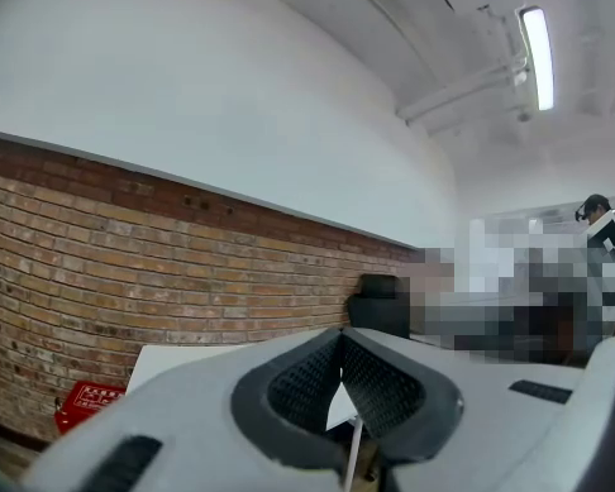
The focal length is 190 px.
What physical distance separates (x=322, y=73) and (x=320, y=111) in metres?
0.37

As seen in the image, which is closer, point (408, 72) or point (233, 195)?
point (233, 195)

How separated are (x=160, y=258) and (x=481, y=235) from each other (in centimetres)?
346.9

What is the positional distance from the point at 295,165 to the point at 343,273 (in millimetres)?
733

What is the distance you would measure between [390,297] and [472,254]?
2.12 metres

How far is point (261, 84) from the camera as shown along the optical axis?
2.684 ft

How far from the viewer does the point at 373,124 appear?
1312 millimetres

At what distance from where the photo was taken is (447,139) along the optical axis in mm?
1961

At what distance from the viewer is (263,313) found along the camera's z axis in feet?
3.08

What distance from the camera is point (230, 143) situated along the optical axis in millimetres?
749

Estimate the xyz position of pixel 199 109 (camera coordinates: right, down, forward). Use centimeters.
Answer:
(-48.2, -57.2, 67.1)

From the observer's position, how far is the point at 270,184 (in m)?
0.84

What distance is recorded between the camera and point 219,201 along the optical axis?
85.5 cm

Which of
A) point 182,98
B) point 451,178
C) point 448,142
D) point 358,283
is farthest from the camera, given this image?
point 451,178

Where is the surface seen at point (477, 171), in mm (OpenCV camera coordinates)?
(2524, -1120, 2085)

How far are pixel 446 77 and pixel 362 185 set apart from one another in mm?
1645

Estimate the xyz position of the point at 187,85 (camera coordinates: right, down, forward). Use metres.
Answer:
(-0.555, -0.692, 0.633)

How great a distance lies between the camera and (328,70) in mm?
1076

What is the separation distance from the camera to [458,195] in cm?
237.0

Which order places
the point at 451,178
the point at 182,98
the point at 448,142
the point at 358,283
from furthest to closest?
the point at 451,178, the point at 448,142, the point at 358,283, the point at 182,98

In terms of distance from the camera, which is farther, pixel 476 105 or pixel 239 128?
pixel 476 105

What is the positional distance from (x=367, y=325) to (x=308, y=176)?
97.7 centimetres

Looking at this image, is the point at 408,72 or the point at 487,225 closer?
the point at 408,72
